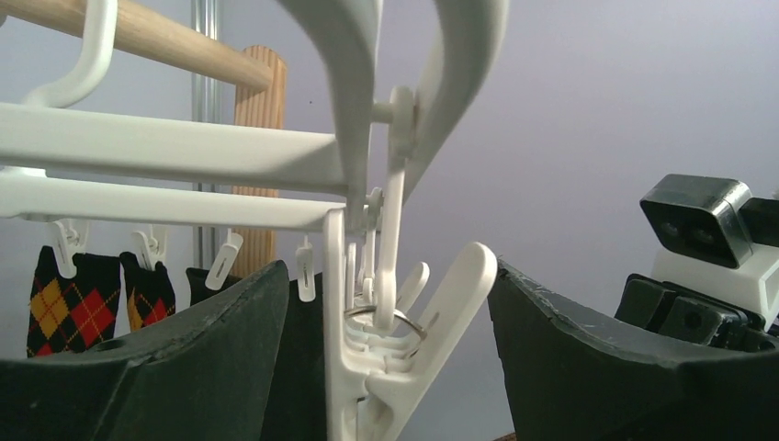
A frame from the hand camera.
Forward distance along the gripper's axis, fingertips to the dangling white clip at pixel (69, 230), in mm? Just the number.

132

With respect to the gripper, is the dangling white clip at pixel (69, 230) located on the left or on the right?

left

